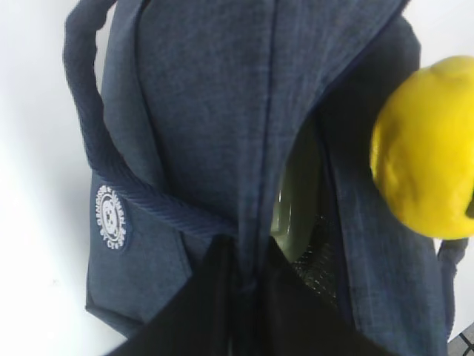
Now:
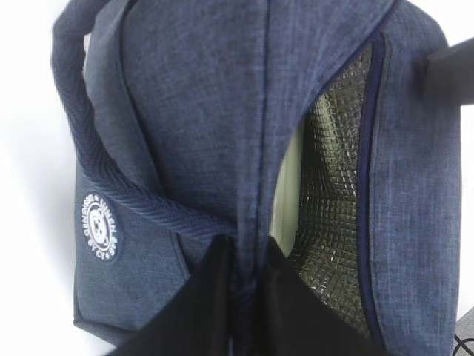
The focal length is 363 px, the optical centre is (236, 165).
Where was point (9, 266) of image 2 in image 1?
[23, 259]
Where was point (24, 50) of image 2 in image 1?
[42, 46]
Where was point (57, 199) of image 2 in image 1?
[71, 194]
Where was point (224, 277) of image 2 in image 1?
on the gripper
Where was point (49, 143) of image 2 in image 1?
[65, 139]
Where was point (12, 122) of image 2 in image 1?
[29, 117]
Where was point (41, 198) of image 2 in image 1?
[56, 193]
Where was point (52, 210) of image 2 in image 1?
[67, 205]
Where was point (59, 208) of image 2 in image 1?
[73, 203]
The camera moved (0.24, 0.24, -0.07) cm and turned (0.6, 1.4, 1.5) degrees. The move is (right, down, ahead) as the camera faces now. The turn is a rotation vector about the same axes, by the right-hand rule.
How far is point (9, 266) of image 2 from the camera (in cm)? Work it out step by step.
Same point in image 1: (23, 259)
Lens distortion: small
With the camera's turn undone = (23, 259) rotated by (-0.6, -1.4, -1.5) degrees = (13, 270)
Shift in x = 13 − 9 = 4 px, too small to triangulate
Estimated depth ≈ 20.8 cm
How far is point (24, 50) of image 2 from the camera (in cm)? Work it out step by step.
Same point in image 1: (42, 46)
Lens distortion: small
With the camera's turn undone = (42, 46) rotated by (-0.6, -1.4, -1.5) degrees = (28, 54)
Shift in x = 28 − 24 = 4 px, too small to triangulate
Estimated depth ≈ 21.2 cm
